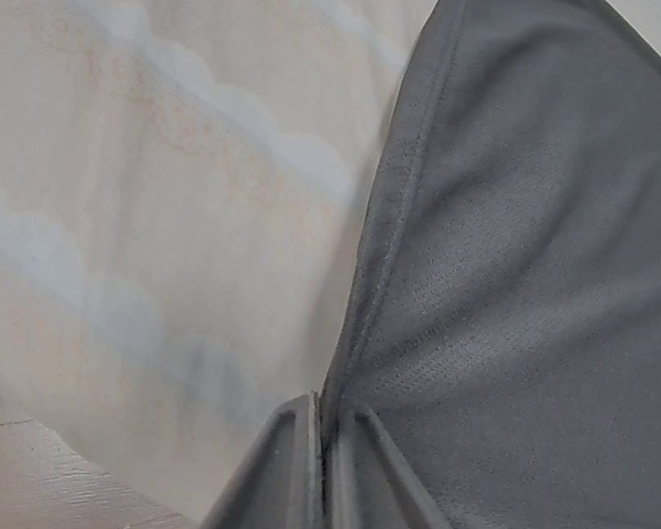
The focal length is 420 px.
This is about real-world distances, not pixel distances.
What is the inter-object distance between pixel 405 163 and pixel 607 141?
150mm

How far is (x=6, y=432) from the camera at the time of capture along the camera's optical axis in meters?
0.399

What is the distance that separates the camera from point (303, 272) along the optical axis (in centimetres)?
13.2

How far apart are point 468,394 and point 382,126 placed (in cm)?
10.3

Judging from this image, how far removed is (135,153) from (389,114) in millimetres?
100

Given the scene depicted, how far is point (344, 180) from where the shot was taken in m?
0.147

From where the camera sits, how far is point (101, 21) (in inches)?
4.72

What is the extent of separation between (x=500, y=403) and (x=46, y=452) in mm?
492

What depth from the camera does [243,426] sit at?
0.115 metres

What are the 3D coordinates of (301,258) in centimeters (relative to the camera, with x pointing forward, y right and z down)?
(13.3, -0.9, -0.2)

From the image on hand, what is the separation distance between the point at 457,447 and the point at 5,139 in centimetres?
16.5

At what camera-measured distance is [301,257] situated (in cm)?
13.3

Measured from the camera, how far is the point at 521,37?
0.671 feet

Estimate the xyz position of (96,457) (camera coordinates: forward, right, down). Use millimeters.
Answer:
(111, -66, 58)

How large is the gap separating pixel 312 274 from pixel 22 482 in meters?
0.491

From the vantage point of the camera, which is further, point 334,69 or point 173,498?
point 334,69

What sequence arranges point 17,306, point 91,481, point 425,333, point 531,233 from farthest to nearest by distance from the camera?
point 91,481, point 531,233, point 425,333, point 17,306

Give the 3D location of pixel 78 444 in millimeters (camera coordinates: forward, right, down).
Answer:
(109, -71, 54)

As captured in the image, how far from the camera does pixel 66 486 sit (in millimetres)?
413

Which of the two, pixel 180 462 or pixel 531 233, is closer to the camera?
pixel 180 462

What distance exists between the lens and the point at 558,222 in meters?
0.168

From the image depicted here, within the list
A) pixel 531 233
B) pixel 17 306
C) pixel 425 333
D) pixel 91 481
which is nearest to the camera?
pixel 17 306
